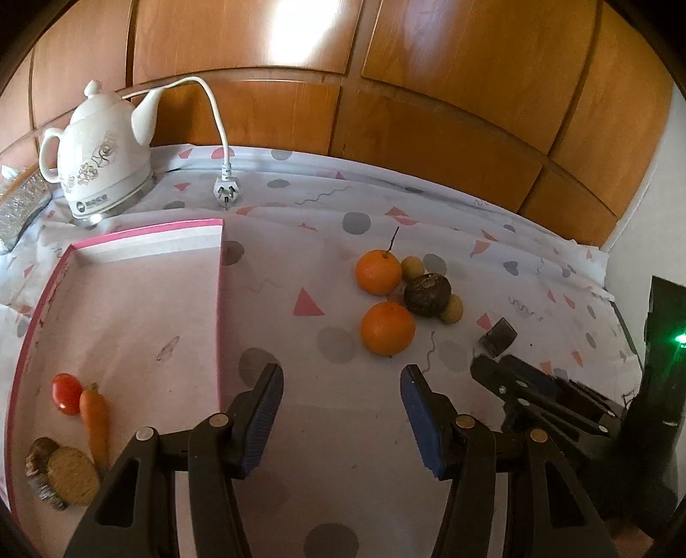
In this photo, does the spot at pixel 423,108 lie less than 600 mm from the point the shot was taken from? Yep.
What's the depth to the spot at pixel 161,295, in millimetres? 179
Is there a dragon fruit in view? Nope.
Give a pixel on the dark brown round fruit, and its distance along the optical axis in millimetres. 427,295, 215 mm
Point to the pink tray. 129,309
